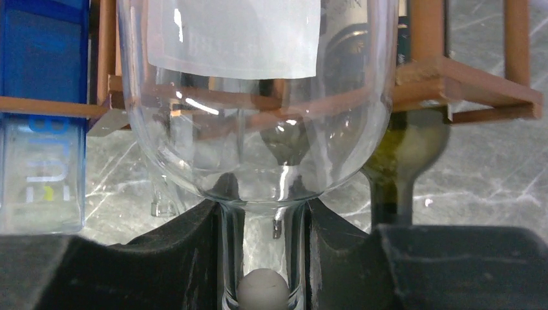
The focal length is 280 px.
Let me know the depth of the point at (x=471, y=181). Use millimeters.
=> 326 millimeters.
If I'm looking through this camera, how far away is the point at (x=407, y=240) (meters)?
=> 0.033 meters.
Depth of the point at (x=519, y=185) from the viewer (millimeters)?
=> 317 millimeters.
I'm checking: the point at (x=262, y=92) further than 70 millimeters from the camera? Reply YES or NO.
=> YES.
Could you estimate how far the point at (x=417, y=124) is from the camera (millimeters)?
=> 175 millimeters.
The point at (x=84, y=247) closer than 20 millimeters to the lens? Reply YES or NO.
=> NO.
